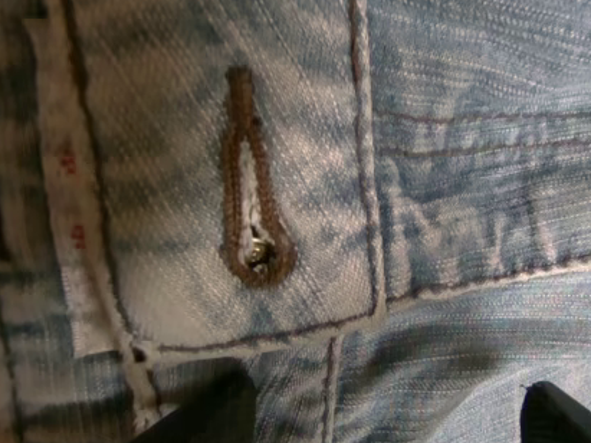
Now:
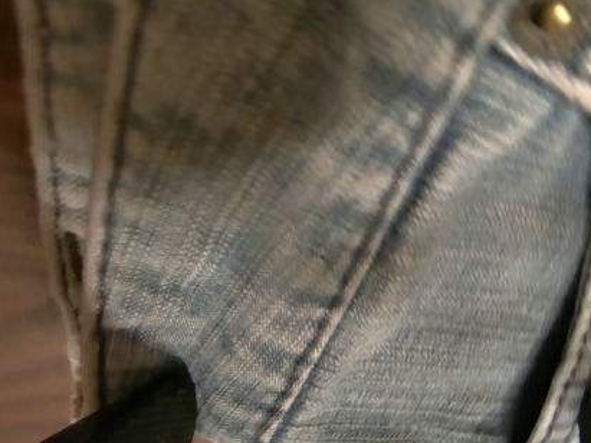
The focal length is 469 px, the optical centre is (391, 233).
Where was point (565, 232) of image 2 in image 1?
out of view
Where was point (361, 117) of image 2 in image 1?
out of view
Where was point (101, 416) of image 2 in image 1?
on the gripper
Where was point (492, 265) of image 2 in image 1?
out of view
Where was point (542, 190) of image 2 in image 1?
out of view
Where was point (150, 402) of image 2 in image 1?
on the gripper
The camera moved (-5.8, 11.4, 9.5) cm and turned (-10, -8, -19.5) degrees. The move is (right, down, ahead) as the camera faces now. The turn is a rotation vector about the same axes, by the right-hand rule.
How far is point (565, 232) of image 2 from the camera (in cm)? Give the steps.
In image 1: out of view, so can't triangulate
Depth by eye ≈ 9.4 cm
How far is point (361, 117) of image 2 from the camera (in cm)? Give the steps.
In image 1: out of view, so can't triangulate
Depth by eye ≈ 7.4 cm
